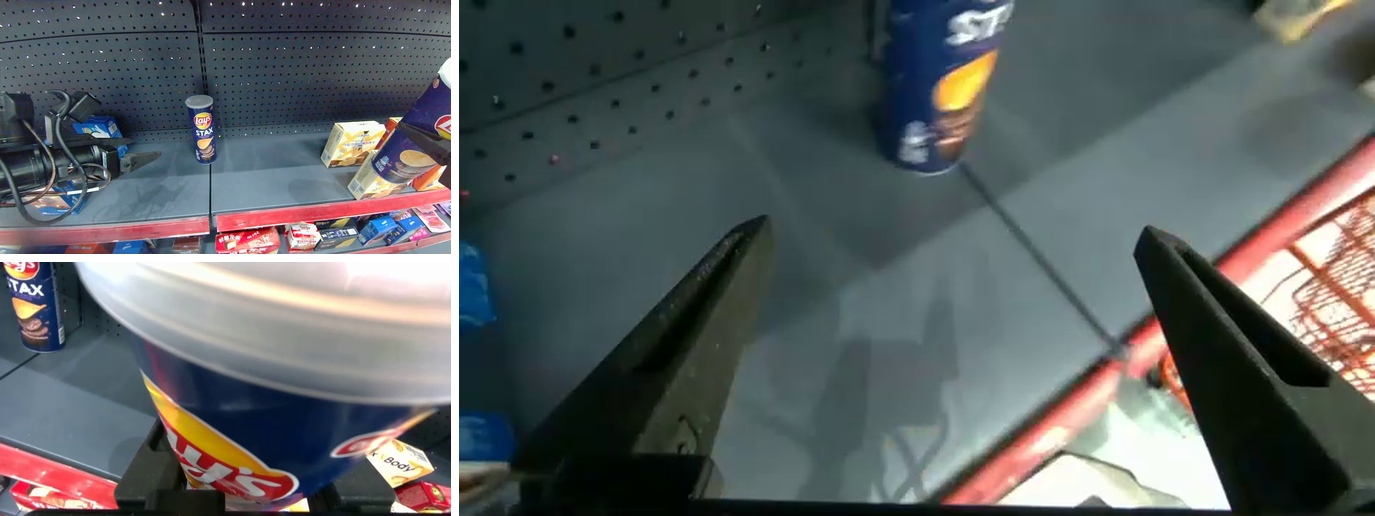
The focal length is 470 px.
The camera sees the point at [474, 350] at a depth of 24cm.
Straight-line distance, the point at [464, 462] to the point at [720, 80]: 24cm.
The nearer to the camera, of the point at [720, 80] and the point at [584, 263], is the point at [584, 263].
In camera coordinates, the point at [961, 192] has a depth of 32cm.
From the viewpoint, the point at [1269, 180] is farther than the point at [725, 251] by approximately 25cm.
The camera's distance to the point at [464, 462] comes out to 19cm.
